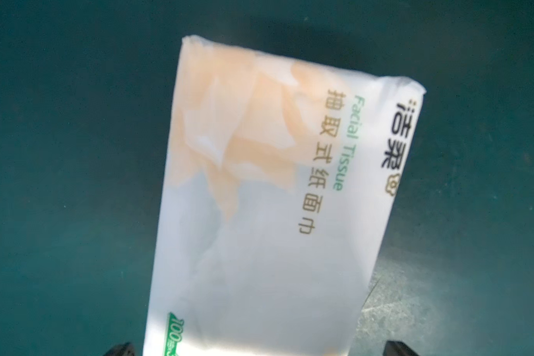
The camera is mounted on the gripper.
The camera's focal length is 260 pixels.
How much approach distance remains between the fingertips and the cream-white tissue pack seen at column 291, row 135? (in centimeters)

2.6 centimeters

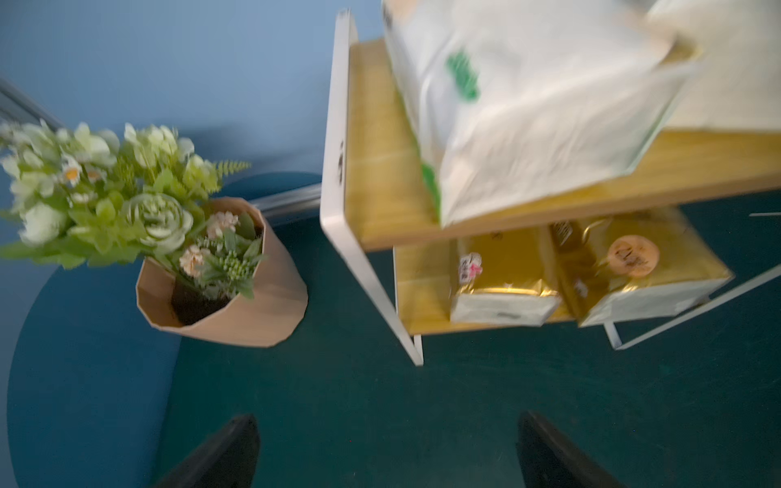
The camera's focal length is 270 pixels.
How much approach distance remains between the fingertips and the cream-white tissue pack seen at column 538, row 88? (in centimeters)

4.1 centimeters

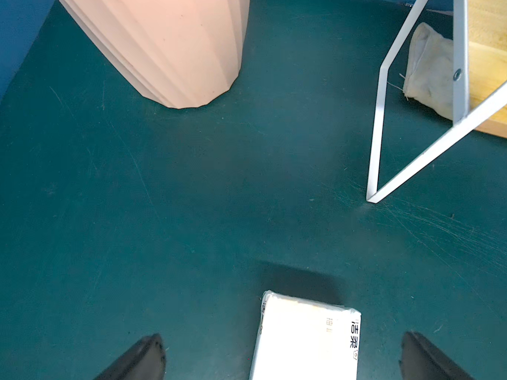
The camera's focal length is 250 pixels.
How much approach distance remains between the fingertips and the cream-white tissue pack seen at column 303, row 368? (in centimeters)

6.0 centimeters

